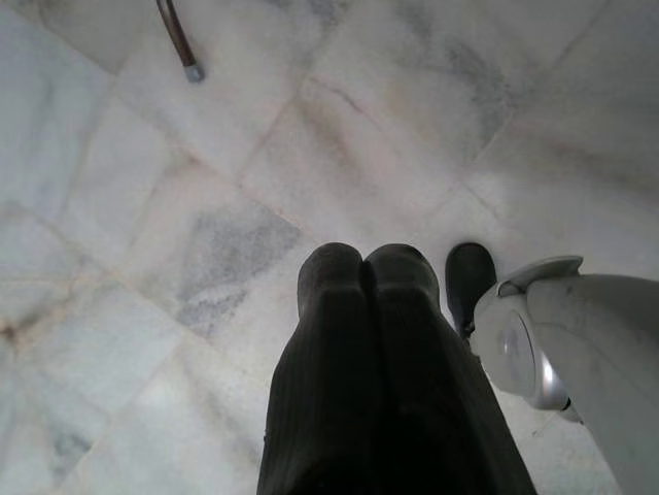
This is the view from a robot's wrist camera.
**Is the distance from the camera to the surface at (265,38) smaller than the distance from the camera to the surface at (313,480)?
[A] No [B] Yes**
A

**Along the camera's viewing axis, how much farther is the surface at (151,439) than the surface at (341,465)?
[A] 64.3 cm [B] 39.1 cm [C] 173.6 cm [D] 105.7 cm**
A

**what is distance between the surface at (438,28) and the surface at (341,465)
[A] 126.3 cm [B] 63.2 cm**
B

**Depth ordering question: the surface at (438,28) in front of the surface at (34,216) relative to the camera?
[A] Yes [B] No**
A

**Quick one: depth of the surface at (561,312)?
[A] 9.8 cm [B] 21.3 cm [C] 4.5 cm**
B

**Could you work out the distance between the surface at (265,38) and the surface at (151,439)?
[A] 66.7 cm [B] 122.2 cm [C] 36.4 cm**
A

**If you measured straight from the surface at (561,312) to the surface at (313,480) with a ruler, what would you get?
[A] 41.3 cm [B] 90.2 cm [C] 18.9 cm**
C

